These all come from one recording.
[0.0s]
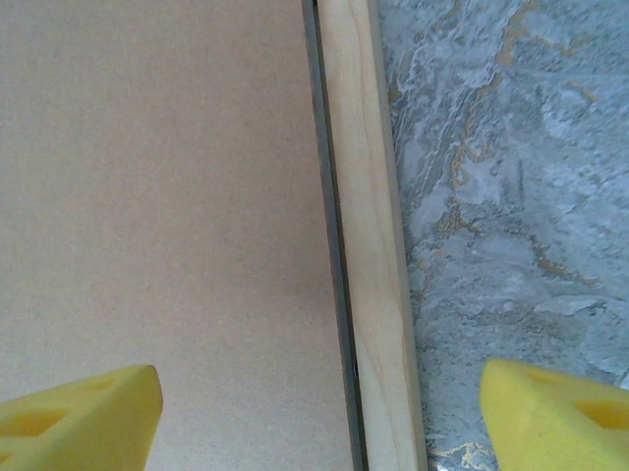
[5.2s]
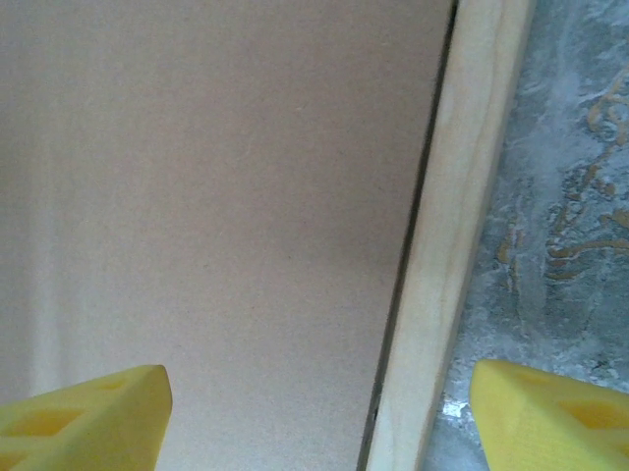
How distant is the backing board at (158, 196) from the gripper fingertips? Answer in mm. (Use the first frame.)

About 99 millimetres.

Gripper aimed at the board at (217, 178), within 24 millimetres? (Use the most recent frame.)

Nope.

